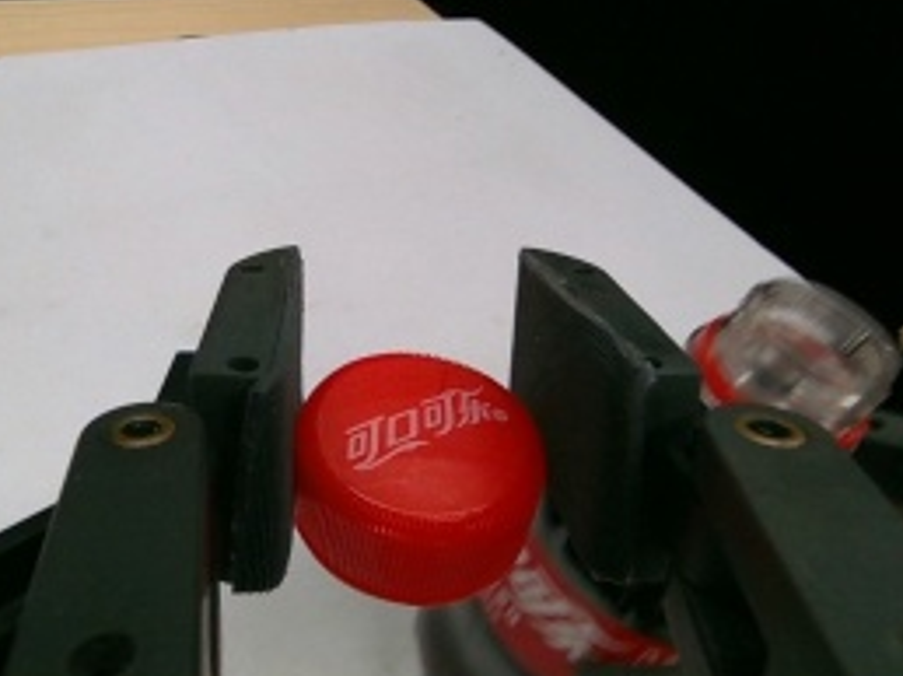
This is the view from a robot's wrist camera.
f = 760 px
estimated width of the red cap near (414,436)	2.9 cm.
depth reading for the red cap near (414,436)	9.2 cm.
